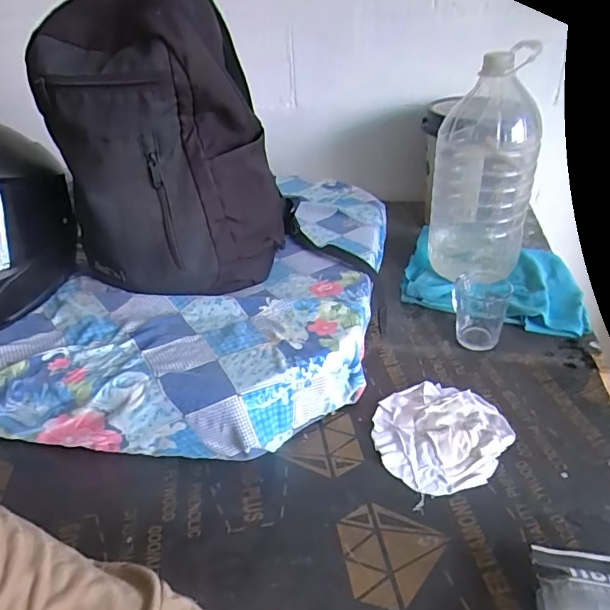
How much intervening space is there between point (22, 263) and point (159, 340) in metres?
0.26

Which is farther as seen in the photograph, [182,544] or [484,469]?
[484,469]

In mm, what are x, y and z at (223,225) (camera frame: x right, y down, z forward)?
(-119, -116, 731)

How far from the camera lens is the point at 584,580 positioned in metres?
0.46

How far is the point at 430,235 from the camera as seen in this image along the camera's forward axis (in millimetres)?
983

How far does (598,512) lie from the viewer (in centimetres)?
55.9

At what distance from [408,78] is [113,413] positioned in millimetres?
1171

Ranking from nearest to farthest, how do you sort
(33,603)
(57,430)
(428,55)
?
(33,603) → (57,430) → (428,55)

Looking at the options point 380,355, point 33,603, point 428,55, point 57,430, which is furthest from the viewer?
point 428,55

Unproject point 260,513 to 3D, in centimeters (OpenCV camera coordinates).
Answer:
(-5.1, 24.1, 57.8)

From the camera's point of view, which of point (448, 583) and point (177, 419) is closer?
point (448, 583)

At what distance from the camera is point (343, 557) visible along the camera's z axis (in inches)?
20.93

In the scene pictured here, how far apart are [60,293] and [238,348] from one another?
0.35 metres

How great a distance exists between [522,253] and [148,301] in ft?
2.35

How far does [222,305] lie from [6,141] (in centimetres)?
41.4

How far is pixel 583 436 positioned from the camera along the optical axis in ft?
2.14

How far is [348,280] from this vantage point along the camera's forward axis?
31.49 inches

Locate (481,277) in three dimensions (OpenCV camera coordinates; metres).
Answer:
(0.328, -0.051, 0.930)

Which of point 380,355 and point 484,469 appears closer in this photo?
point 484,469

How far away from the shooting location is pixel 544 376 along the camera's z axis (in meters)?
0.74

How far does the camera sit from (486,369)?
30.16 inches

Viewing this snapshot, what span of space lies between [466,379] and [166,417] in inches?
17.10

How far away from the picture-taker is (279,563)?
0.53m
